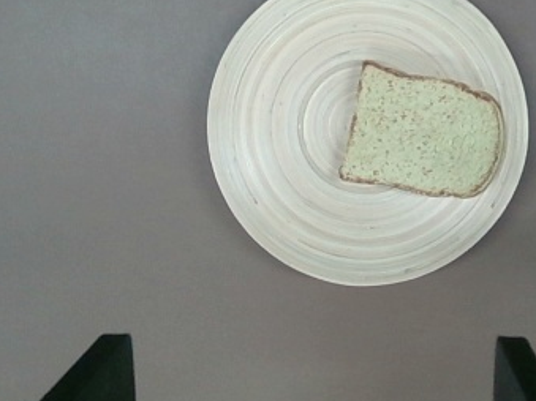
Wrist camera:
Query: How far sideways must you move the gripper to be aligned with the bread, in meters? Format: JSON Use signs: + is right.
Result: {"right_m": 0.080}
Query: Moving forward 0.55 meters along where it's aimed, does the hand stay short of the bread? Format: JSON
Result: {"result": false}
